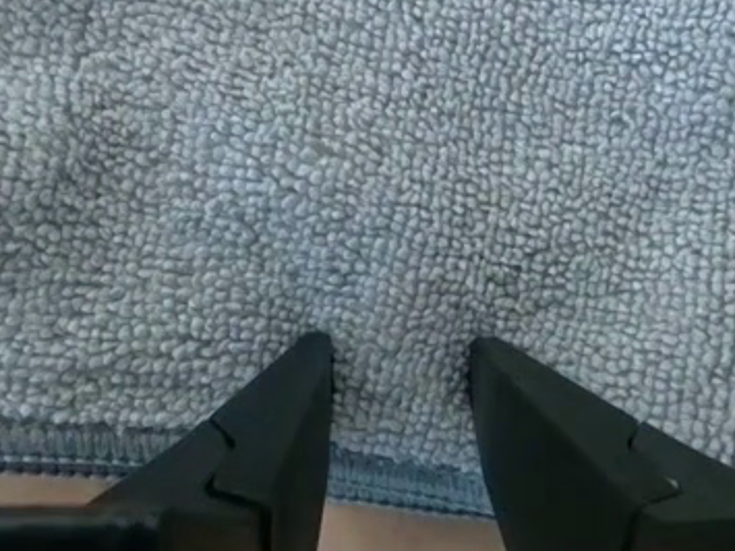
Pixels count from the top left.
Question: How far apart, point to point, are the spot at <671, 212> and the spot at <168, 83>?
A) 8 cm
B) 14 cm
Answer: A

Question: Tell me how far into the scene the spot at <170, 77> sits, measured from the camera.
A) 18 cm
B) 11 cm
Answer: B

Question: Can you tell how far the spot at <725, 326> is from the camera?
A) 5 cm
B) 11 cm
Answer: B

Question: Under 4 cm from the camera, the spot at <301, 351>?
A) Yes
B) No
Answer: B

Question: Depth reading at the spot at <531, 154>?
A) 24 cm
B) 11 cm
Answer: B

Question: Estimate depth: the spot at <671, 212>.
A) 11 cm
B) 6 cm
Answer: A

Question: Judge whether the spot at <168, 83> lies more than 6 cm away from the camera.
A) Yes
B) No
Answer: A

